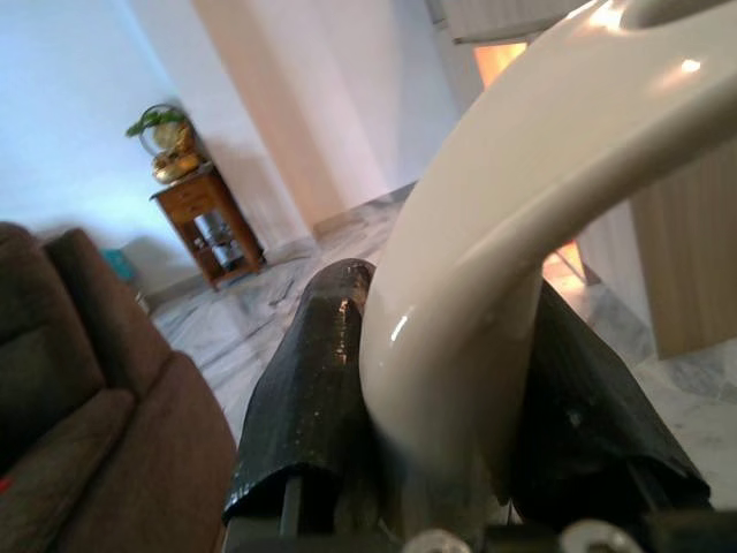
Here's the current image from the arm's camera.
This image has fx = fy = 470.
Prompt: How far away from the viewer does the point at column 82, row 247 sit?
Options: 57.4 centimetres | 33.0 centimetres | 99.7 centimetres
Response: 99.7 centimetres

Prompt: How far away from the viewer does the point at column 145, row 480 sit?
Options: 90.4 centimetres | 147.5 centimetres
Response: 90.4 centimetres

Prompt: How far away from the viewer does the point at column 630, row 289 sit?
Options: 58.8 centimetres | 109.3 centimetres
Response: 109.3 centimetres

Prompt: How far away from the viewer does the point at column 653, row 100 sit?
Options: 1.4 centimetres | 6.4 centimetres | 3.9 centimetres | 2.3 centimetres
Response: 6.4 centimetres

